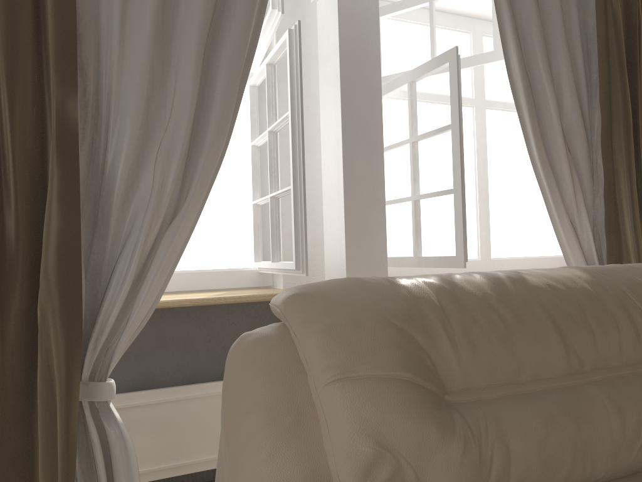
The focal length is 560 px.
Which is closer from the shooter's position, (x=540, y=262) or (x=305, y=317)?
(x=305, y=317)

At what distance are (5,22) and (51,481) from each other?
1.17 metres

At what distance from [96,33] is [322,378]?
120cm

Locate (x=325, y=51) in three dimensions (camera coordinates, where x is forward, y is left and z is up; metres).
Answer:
(2.42, -0.02, 0.82)

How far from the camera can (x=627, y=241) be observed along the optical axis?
234cm

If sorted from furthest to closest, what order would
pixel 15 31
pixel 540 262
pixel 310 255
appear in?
pixel 540 262
pixel 310 255
pixel 15 31

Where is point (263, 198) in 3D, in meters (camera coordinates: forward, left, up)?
(2.39, 0.25, 0.18)

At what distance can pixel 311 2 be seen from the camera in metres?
2.49

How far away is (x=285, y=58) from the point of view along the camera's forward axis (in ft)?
8.50

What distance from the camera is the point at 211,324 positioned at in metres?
2.40

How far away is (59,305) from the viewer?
1.44 meters

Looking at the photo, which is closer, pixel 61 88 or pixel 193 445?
pixel 61 88

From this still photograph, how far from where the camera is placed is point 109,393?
1.56 meters

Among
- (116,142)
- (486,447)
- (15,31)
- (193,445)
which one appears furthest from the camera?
(193,445)

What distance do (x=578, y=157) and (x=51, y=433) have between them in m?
2.20

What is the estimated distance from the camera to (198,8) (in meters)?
1.67

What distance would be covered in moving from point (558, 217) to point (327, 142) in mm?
1021

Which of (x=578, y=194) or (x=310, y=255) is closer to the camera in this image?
(x=578, y=194)

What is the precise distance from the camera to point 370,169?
234cm

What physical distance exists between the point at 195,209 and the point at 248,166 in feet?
3.32

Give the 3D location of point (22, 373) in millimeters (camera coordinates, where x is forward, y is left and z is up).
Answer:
(1479, 793, -353)

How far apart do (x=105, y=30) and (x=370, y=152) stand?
45.3 inches

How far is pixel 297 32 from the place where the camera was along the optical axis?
6.55 ft
